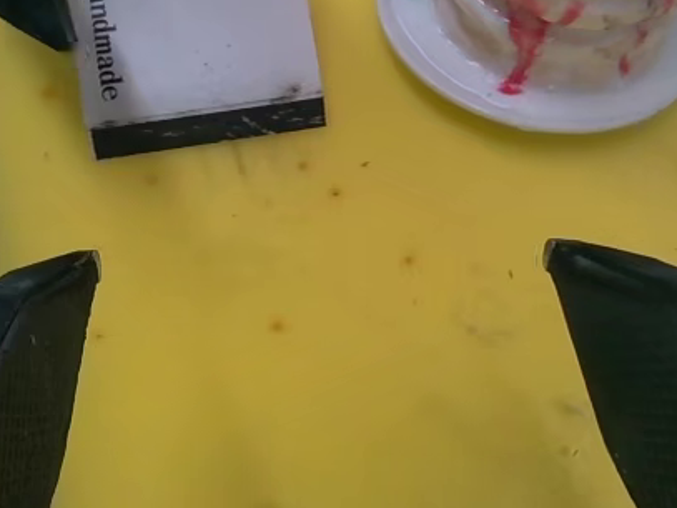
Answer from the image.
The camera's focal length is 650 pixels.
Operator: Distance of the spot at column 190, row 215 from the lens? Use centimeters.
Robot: around 21.9 centimeters
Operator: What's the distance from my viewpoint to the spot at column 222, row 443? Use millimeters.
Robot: around 191 millimeters
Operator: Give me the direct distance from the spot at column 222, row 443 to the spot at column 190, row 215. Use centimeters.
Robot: around 7.5 centimeters
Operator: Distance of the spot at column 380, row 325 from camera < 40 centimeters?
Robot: yes
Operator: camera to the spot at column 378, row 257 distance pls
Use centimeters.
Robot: around 21.8 centimeters
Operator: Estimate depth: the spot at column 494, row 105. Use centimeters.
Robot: around 23.0 centimeters
